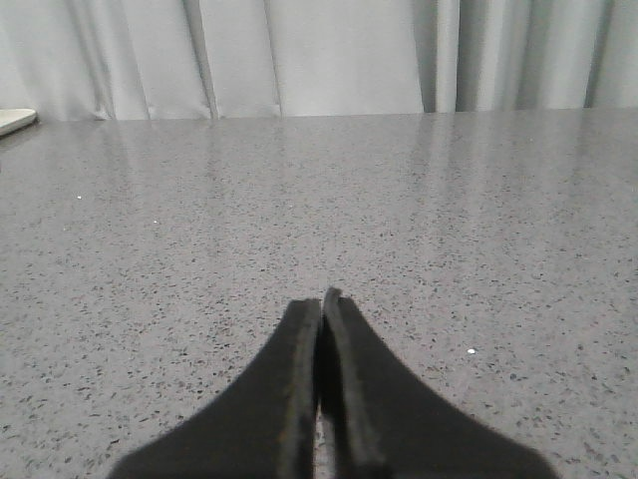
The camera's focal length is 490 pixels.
Operator: Depth check: is the spot at (486, 391) in front of the spot at (207, 240) from the camera's point of view? Answer yes or no.
Robot: yes
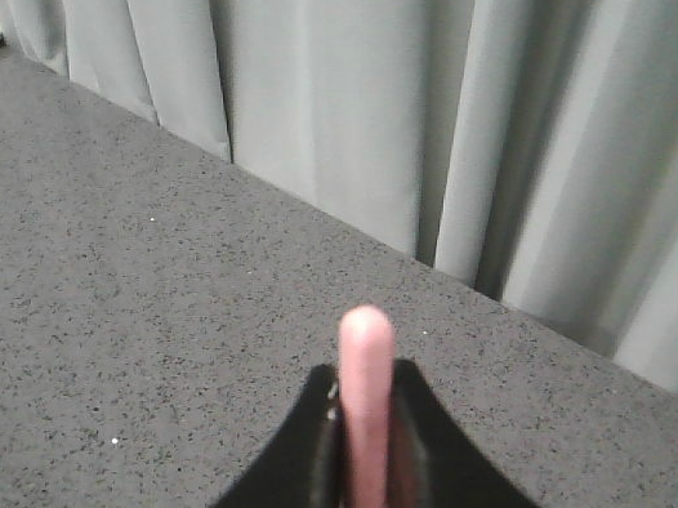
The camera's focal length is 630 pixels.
Operator: Depth check: is the spot at (677, 62) in front of the spot at (307, 491) from the camera's point of view? Answer yes or no.
Robot: no
